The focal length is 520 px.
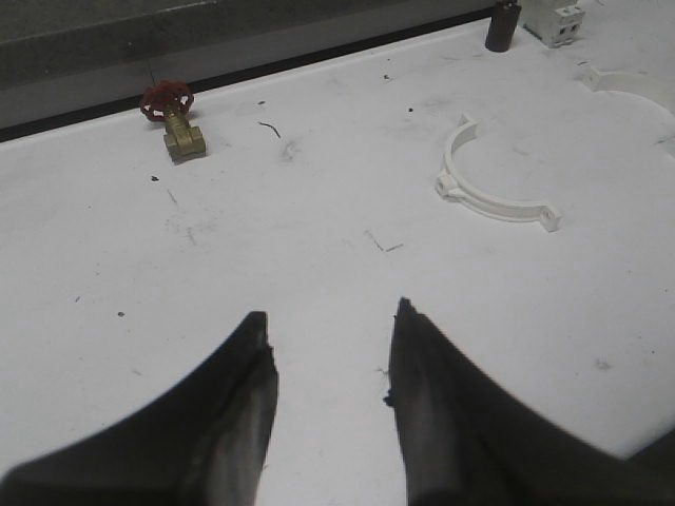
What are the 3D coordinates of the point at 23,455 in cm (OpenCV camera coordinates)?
(-19.4, 14.0, 32.0)

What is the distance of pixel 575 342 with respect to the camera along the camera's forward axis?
379 mm

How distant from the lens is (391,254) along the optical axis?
1.408 ft

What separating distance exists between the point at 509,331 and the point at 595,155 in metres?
0.233

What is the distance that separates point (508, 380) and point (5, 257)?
0.397 meters

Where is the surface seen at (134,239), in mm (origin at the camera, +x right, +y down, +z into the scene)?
(-170, 9, 433)

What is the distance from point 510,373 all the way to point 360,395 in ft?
0.351

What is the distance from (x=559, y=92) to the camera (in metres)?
0.579

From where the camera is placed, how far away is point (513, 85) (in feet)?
1.922

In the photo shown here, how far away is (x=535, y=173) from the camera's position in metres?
0.493

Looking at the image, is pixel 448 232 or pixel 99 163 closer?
pixel 448 232

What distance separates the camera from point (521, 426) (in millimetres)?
75

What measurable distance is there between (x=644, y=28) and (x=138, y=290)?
68.6 centimetres

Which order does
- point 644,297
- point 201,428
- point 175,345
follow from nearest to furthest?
1. point 201,428
2. point 175,345
3. point 644,297

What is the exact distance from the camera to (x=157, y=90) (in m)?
0.489

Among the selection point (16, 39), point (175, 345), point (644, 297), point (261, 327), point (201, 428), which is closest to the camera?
point (201, 428)

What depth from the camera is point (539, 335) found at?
0.382 m

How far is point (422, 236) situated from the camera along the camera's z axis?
0.442 meters

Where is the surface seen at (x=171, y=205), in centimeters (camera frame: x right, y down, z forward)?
(-14.8, -2.2, 45.9)

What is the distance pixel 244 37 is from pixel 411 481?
0.527 meters

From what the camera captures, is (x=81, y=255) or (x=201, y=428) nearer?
(x=201, y=428)

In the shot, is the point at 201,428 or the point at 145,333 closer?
the point at 201,428

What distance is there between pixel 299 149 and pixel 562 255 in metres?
0.259
